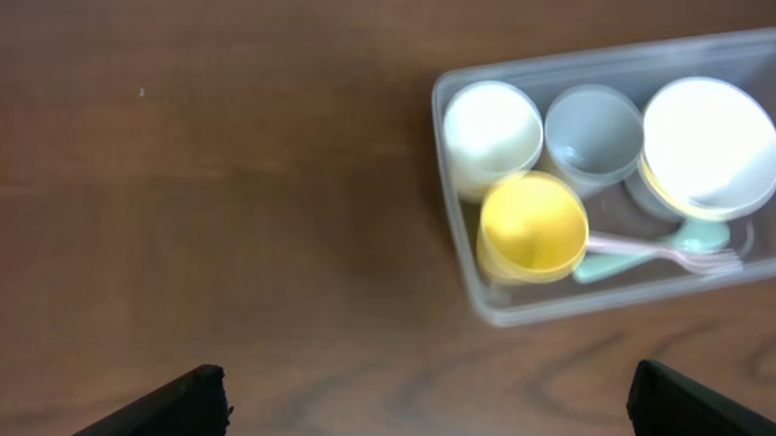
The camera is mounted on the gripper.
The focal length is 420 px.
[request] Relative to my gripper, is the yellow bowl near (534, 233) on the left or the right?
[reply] right
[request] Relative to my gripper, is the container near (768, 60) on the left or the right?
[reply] right
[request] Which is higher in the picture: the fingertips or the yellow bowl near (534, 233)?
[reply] the yellow bowl near (534, 233)
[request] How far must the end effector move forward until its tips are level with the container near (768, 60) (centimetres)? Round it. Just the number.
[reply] 31
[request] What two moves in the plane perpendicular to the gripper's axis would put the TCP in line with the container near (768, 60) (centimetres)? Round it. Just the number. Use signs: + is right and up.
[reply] (29, 5)
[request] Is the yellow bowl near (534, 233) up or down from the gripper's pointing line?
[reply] down
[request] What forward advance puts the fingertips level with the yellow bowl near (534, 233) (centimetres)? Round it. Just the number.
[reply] 23
